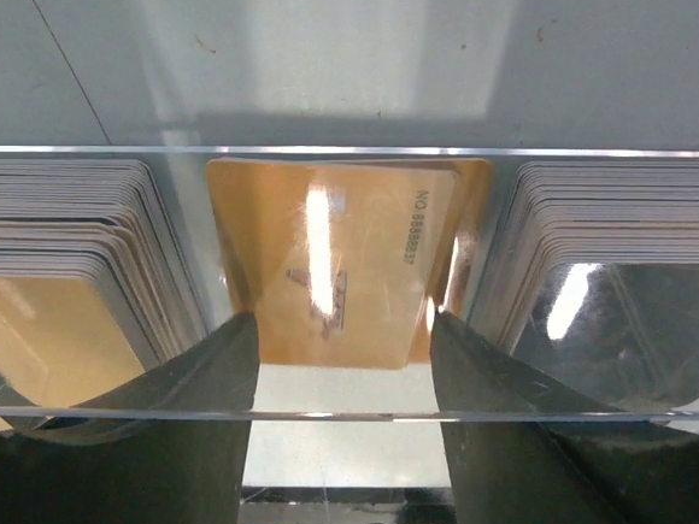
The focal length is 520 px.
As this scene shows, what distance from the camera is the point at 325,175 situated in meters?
0.114

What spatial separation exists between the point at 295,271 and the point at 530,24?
0.077 metres

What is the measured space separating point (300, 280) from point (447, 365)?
4.4 cm

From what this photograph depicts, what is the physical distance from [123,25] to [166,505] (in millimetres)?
82

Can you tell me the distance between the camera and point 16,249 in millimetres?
94

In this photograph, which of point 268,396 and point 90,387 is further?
point 268,396

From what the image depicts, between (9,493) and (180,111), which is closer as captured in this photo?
(9,493)

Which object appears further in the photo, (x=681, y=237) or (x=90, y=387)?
(x=90, y=387)

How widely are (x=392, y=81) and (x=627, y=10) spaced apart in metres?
0.043

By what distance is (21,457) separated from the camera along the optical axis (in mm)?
43

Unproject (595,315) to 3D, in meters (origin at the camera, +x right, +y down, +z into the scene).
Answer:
(0.050, 0.011, 0.106)

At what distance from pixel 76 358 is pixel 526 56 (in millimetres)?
112

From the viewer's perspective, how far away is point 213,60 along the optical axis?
99 millimetres

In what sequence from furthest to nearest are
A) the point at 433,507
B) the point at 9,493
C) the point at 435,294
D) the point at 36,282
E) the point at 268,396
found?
the point at 433,507
the point at 268,396
the point at 435,294
the point at 36,282
the point at 9,493

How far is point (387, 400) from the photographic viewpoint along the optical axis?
198 mm

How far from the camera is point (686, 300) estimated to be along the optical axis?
0.102m

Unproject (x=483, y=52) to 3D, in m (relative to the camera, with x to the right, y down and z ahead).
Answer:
(0.025, -0.039, 0.097)

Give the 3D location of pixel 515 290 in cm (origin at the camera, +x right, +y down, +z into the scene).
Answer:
(3.6, 0.6, 11.3)

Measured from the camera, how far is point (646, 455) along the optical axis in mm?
43

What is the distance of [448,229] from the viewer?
124 millimetres

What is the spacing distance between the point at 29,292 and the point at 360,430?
0.545 ft

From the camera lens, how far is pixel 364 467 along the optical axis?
27.0 cm

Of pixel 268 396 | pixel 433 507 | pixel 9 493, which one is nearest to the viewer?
pixel 9 493
